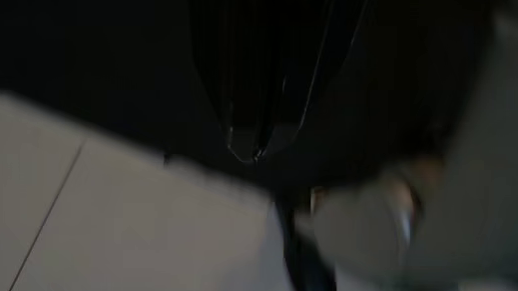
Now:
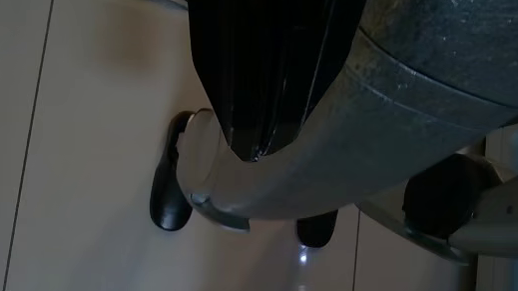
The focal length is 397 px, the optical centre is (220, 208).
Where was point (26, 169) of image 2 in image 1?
[23, 270]
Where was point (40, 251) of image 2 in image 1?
out of view
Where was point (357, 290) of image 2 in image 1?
out of view
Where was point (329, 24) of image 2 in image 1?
on the gripper
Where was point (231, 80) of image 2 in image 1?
on the gripper
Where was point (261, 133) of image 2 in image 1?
on the gripper
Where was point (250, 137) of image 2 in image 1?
on the gripper
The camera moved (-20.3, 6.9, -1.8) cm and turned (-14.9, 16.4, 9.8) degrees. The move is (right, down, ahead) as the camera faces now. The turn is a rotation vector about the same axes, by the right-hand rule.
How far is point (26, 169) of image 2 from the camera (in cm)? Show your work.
In image 1: (23, 270)
Lens distortion: small
With the camera's turn undone = (23, 270) rotated by (14.9, -16.4, -9.8) degrees = (-133, 218)
Disparity in x = -133 - 26 = -159 px
Pixels from centre = -133 - 220 = -353 px
Depth = (focal length × move right - pixels from centre × move ahead) / disparity = (397 × (-20.3) - (-353) × (-1.8)) / (-159) = (-8059.1 - 635.4) / (-159) = -8694.5 / (-159) = 54.7 cm
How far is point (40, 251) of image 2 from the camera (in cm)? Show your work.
In image 1: out of view, so can't triangulate
Depth by eye ≈ 55.2 cm
